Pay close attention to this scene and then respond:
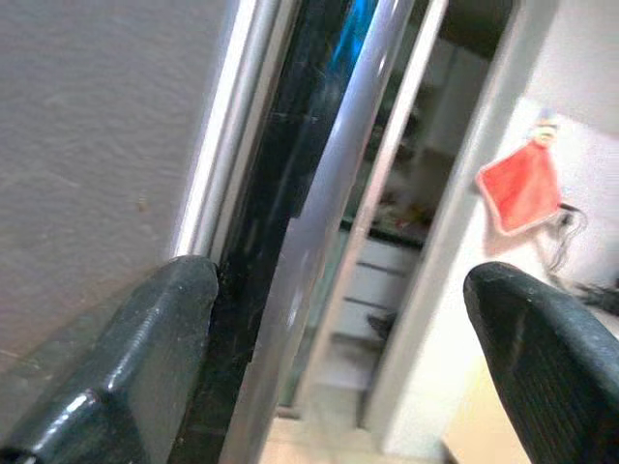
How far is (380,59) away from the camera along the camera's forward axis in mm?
98

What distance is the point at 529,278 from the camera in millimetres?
82

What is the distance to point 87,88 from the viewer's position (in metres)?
0.09

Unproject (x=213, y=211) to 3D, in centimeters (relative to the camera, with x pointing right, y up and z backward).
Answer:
(-2.3, 0.5, -9.3)

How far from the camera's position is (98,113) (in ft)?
0.29

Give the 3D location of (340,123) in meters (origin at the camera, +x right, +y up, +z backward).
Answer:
(0.008, 0.028, -0.098)

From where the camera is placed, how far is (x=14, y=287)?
0.10 meters

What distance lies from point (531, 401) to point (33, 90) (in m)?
0.12

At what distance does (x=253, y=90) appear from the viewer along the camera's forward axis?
0.301ft

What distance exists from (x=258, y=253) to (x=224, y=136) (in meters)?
0.03

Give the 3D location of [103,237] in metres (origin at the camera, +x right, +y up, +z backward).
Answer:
(-0.048, -0.001, -0.092)

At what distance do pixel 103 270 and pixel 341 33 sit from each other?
0.08 m

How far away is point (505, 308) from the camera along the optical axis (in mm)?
82

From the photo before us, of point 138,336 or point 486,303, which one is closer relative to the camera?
point 138,336

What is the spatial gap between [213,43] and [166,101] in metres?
0.02

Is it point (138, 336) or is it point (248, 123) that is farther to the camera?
point (248, 123)

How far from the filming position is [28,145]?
0.300ft

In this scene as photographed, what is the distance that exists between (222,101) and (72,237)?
47mm

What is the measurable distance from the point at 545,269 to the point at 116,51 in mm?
1148

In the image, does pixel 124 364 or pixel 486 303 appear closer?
pixel 124 364

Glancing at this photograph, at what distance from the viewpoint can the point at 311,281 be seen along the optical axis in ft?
0.35
